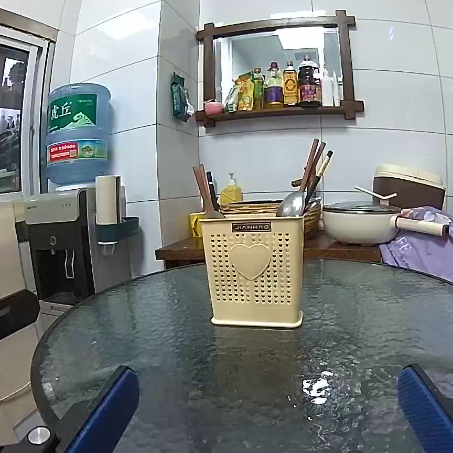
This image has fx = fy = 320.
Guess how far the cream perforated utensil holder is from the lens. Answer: 17.1 inches.
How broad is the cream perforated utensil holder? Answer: 5.2 inches.
